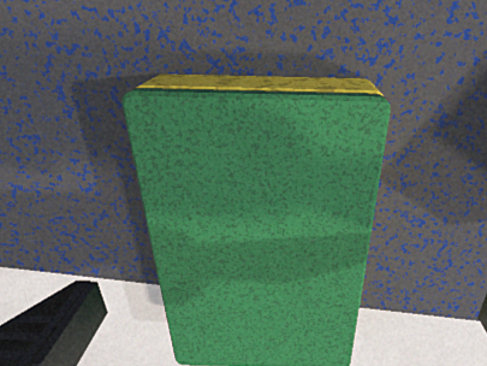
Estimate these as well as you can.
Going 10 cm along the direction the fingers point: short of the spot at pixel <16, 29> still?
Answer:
No.
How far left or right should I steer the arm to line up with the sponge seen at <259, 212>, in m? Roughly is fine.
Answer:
Should be 0.01 m to the left.
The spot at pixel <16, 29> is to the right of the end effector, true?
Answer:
No.
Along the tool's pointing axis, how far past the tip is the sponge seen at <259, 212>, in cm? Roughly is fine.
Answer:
Around 3 cm to go.
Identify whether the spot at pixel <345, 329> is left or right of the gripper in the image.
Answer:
That's right.
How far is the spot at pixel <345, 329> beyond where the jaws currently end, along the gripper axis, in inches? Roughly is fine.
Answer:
About 1 in along the axis.
